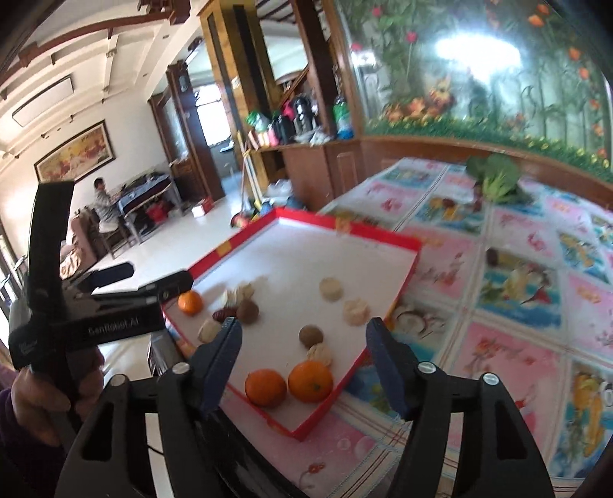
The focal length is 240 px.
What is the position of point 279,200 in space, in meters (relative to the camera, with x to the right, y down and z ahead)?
(-0.202, -0.471, 1.866)

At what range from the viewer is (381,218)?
39.0 centimetres

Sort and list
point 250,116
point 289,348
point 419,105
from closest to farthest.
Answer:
1. point 289,348
2. point 419,105
3. point 250,116

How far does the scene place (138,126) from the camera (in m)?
3.259

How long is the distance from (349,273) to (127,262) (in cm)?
26.2

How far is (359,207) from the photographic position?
435 millimetres

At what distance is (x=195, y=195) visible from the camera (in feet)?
12.138

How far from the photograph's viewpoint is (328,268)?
30.0 cm

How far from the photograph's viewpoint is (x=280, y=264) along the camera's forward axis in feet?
1.069

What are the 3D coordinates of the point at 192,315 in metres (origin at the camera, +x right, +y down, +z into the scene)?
(-0.142, 0.071, 0.271)

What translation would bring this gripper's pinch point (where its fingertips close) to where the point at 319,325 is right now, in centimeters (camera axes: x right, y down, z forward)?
(1.5, 3.0, 10.2)

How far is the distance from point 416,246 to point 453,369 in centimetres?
16.4

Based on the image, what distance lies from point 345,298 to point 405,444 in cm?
16.5

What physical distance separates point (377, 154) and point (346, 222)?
1252 millimetres

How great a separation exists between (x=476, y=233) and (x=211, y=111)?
205.43 inches

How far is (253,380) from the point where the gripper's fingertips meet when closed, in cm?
7.7

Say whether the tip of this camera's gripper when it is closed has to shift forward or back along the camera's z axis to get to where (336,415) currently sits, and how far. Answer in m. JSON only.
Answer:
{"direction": "forward", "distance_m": 0.028}

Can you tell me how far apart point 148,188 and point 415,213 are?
12.036 ft

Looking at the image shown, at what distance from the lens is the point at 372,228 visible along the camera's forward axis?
312 millimetres

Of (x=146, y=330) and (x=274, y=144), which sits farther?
(x=274, y=144)

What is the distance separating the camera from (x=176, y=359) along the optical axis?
0.222m

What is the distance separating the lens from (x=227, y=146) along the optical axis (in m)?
4.277

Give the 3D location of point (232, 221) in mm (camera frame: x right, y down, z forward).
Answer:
(-764, -404, 2419)

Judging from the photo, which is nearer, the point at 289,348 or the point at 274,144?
the point at 289,348

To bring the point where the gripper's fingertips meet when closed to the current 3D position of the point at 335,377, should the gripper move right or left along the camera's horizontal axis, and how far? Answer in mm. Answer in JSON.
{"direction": "right", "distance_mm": 26}

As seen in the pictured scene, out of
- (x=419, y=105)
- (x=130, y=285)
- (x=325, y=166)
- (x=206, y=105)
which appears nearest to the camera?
(x=419, y=105)

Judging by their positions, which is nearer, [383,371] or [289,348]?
[383,371]
